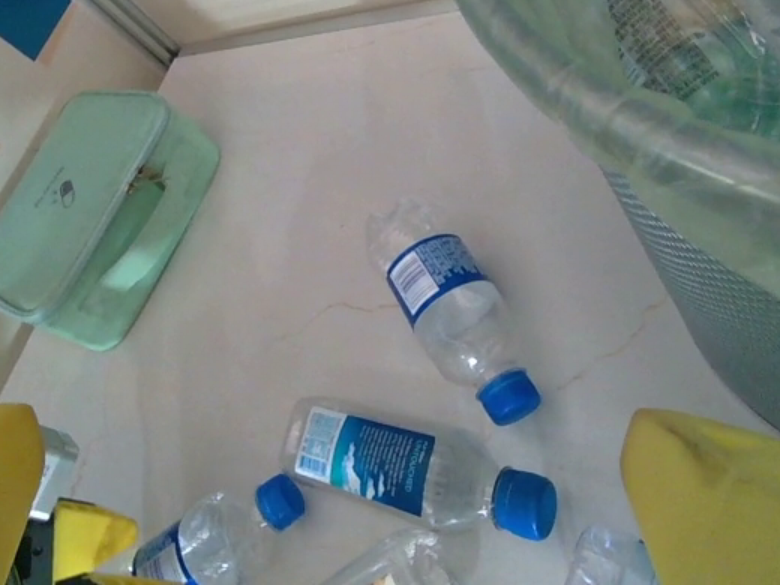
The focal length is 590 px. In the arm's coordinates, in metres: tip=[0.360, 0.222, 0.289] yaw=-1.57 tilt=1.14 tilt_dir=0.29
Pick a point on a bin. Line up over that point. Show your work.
Bin: at (552, 62)
Spot straight below the gripper: (615, 554)
Offset right in the picture ≈ 0.047 m (measured parallel to the ground, though from here the point appears left of the landing spot)
Offset up in the picture ≈ 0.052 m
Picture right, in the arm's axes = (cos(yaw), sin(yaw)) = (cos(-1.57), sin(-1.57)) = (0.001, -1.000)
Picture up, in the arm's axes = (-sin(yaw), cos(yaw)) = (1.000, 0.001)
Move = offset right × picture right + offset up × picture up = 0.047 × (0.001, -1.000) + 0.052 × (1.000, 0.001) = (0.052, -0.047) m
Goal = tip + move = (0.360, 0.222) + (0.052, -0.047) = (0.412, 0.175) m
Length of the move = √(0.052² + (-0.047)²) = 0.070 m
Lined up already (within 0.02 m)? 0.070 ≥ 0.02, so no
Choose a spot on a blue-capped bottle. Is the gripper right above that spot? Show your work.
Blue-capped bottle: at (417, 467)
Spot straight below the gripper: (615, 554)
Offset right in the picture ≈ -0.082 m
Offset up in the picture ≈ 0.042 m
Picture right, in the arm's axes = (cos(yaw), sin(yaw)) = (cos(-1.57), sin(-1.57)) = (0.001, -1.000)
Picture up, in the arm's axes = (-sin(yaw), cos(yaw)) = (1.000, 0.001)
Move = offset right × picture right + offset up × picture up = -0.082 × (0.001, -1.000) + 0.042 × (1.000, 0.001) = (0.042, 0.082) m
Goal = tip + move = (0.360, 0.222) + (0.042, 0.082) = (0.402, 0.304) m
Length of the move = √(0.042² + 0.082²) = 0.092 m
Lined up (within 0.02 m)? 0.092 ≥ 0.02, so no
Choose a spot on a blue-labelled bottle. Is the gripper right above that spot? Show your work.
Blue-labelled bottle: at (447, 300)
Spot straight below the gripper: (615, 554)
Offset right in the picture ≈ -0.054 m
Offset up in the picture ≈ 0.131 m
Picture right, in the arm's axes = (cos(yaw), sin(yaw)) = (cos(-1.57), sin(-1.57)) = (0.001, -1.000)
Picture up, in the arm's axes = (-sin(yaw), cos(yaw)) = (1.000, 0.001)
Move = offset right × picture right + offset up × picture up = -0.054 × (0.001, -1.000) + 0.131 × (1.000, 0.001) = (0.131, 0.054) m
Goal = tip + move = (0.360, 0.222) + (0.131, 0.054) = (0.491, 0.276) m
Length of the move = √(0.131² + 0.054²) = 0.142 m
Lined up (within 0.02 m)? 0.142 ≥ 0.02, so no
